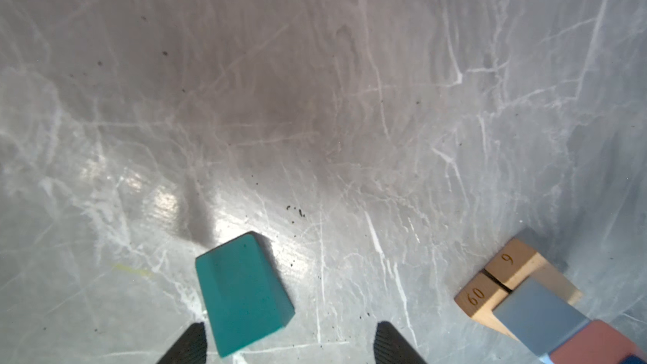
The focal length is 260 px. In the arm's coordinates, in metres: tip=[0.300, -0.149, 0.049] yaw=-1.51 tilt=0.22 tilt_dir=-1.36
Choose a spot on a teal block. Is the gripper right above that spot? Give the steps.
Teal block: pixel (251, 309)
Going straight down, the gripper lands at: (283, 314)
Error right in the picture ≈ -0.012 m
Error up in the picture ≈ 0.001 m
Picture right, in the arm's axes = (cos(yaw), sin(yaw)) = (cos(-1.51), sin(-1.51)) = (0.061, -0.998)
Picture up, in the arm's axes = (-sin(yaw), cos(yaw)) = (0.998, 0.061)
Move = error right * picture right + error up * picture up = -0.012 * (0.061, -0.998) + 0.001 * (0.998, 0.061) = (0.000, 0.012) m
Target = tip + move = (0.300, -0.149) + (0.000, 0.012) = (0.300, -0.137) m
Distance to move = sqrt(0.000^2 + 0.012^2) = 0.012 m
Lined up (within 0.02 m)? 0.012 < 0.02, so yes
